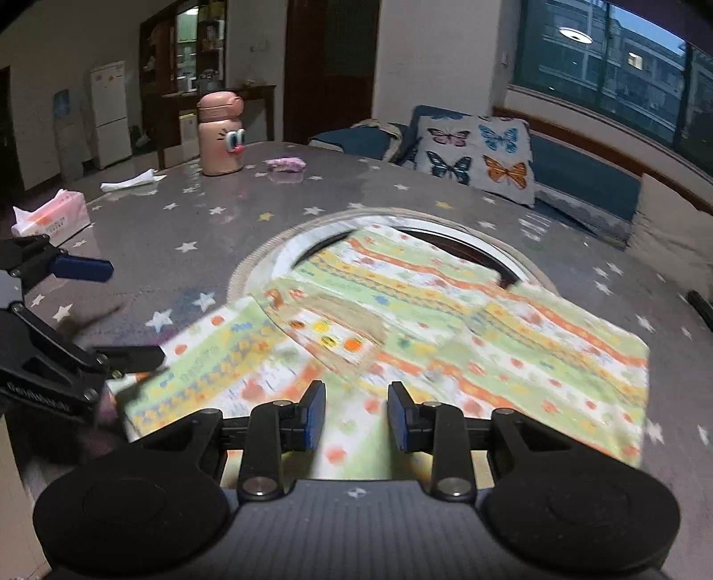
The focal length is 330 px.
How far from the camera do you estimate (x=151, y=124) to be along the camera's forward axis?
337.8 cm

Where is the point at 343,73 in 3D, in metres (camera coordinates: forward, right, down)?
(2.152, -0.104, -1.868)

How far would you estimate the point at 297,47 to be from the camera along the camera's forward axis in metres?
2.029

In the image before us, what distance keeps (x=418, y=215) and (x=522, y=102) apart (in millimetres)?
2255

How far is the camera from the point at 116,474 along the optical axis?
1.89 inches

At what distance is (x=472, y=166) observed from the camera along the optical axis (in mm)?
1408

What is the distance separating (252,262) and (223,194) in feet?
0.707

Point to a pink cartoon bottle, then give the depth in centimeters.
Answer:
(221, 134), 47.4 centimeters

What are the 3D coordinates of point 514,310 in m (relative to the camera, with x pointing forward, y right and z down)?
(0.273, 0.141, 0.002)

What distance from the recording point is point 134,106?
10.385 feet

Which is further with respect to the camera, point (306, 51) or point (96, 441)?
point (306, 51)

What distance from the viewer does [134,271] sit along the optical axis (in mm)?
289

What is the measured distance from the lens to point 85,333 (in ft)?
0.707

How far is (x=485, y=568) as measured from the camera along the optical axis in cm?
3.5

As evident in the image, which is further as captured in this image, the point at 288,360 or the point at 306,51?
the point at 306,51

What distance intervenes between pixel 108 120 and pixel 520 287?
15.759 ft

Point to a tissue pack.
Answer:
(49, 219)

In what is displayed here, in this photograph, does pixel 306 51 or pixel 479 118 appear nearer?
pixel 479 118

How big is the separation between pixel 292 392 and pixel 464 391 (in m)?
0.109
